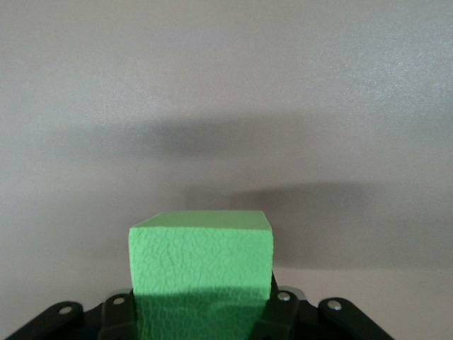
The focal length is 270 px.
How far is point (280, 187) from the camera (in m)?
0.20
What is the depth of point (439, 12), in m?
0.16
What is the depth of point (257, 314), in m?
0.11
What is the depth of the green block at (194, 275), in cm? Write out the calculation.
Real size ~ 5.8 cm
Endpoints: (132, 275), (271, 275)
Size in the image = 271 - 132 = 139 px
Depth = focal length * real size / size in the image = 270 * 5.8 / 139 = 11.3 cm
